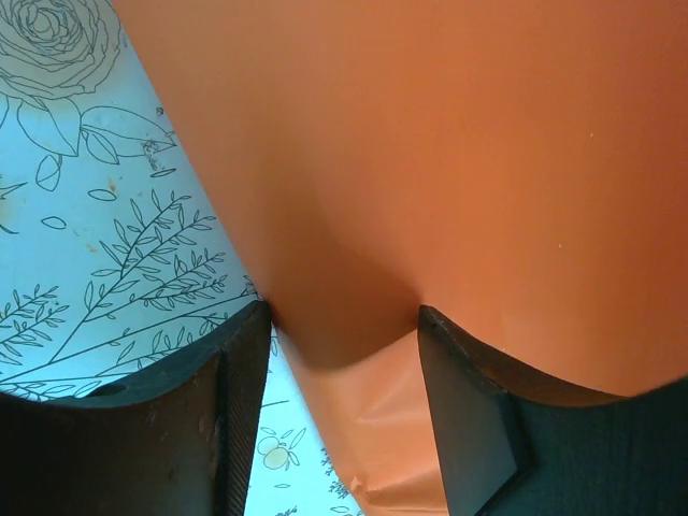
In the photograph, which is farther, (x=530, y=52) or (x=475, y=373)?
(x=530, y=52)

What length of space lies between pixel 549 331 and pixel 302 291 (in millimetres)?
118

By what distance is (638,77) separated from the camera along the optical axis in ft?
0.556

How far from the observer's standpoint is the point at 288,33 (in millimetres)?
129

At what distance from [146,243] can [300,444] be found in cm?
10.1

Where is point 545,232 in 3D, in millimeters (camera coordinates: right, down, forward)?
(87, -11, 177)

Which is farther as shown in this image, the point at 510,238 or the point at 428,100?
the point at 510,238

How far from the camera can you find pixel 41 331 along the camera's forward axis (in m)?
0.129

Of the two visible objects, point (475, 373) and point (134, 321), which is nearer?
point (475, 373)

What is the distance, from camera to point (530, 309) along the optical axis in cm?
18.5

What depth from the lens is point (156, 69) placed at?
125mm

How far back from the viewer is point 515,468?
2.47 inches

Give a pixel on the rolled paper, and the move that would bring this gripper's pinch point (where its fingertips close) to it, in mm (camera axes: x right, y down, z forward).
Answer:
(452,161), offset (40, -55, 7)

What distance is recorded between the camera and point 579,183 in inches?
6.89

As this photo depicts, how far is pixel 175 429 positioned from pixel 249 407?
5.2 centimetres

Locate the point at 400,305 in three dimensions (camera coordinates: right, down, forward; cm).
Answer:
(2.3, 1.8, 16.1)

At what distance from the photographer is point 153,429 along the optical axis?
0.060 m

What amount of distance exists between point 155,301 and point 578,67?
17.9cm
